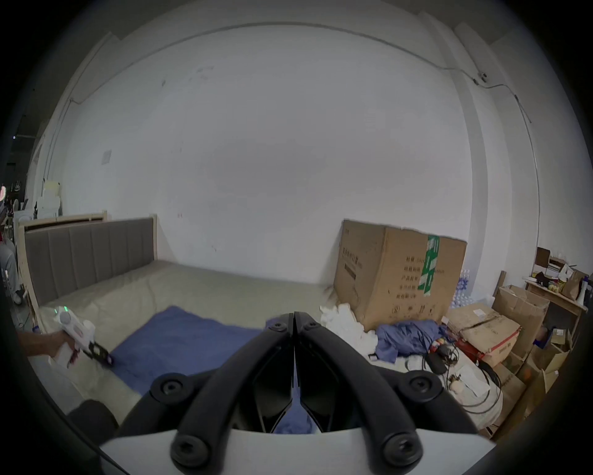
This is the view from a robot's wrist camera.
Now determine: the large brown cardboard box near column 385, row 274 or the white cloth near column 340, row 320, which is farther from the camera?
The white cloth

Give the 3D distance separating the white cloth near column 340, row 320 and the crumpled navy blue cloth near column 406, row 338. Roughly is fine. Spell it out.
Three hundred six millimetres

